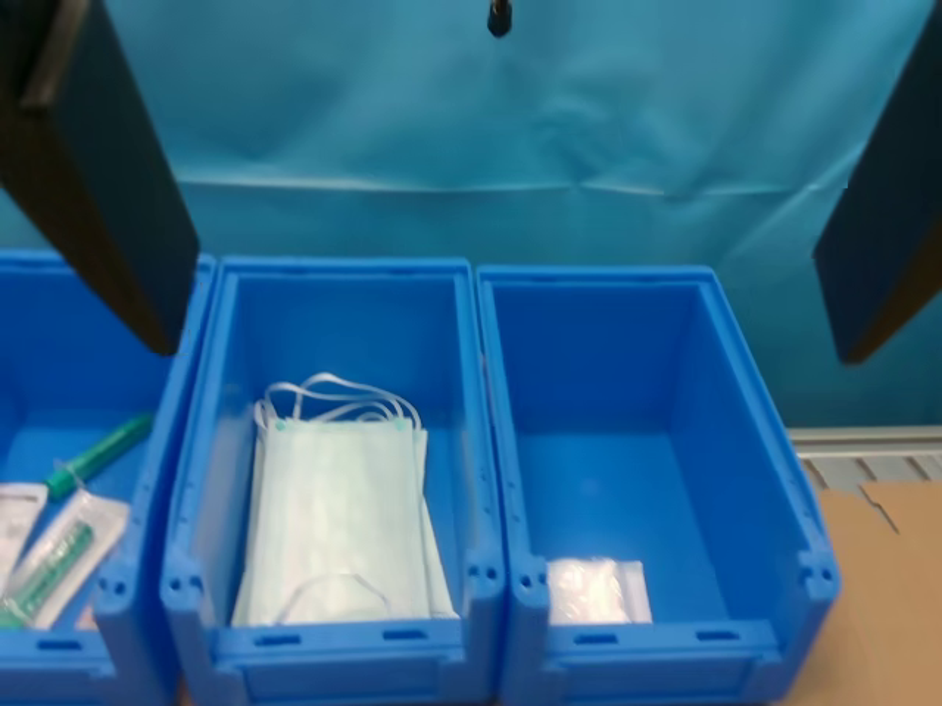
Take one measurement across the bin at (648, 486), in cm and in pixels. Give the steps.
Actual span ~ 14.7 cm
Edges: (505, 491), (802, 474)
Span in pixels = sqrt((802 - 505)**2 + (491 - 474)**2) = 297 px
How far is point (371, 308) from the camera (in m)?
0.569
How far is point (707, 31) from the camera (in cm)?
63.9
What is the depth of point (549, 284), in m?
0.558
